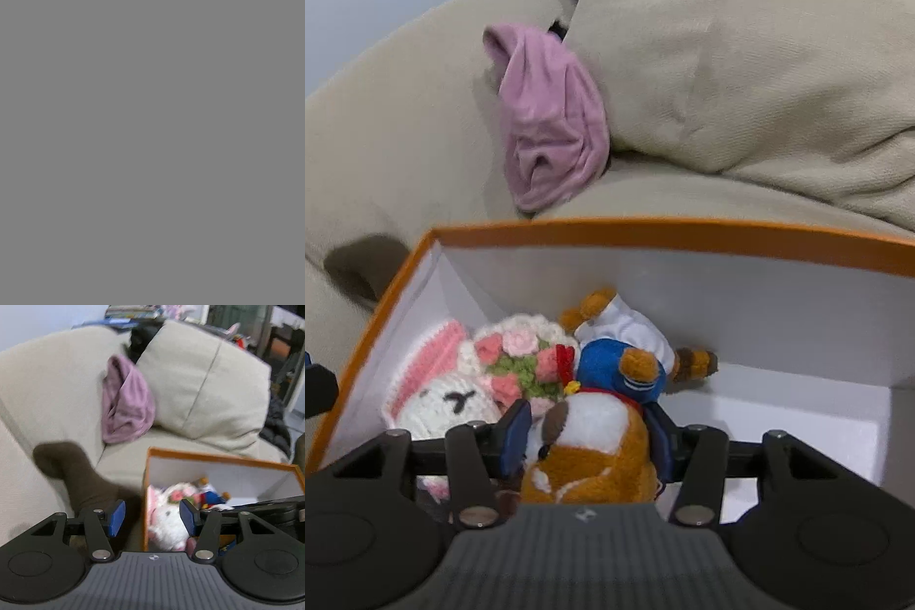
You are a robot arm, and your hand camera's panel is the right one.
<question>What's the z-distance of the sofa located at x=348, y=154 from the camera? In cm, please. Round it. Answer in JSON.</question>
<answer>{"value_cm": 28}</answer>
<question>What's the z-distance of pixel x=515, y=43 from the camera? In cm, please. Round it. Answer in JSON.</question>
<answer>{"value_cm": 30}</answer>
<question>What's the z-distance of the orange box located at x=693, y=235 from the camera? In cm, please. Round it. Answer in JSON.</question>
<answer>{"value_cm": 13}</answer>
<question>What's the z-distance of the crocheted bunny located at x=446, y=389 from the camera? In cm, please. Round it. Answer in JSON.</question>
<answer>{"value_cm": 17}</answer>
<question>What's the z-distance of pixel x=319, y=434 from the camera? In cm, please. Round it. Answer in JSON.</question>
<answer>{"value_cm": 13}</answer>
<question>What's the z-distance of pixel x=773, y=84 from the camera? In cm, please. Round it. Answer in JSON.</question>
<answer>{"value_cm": 22}</answer>
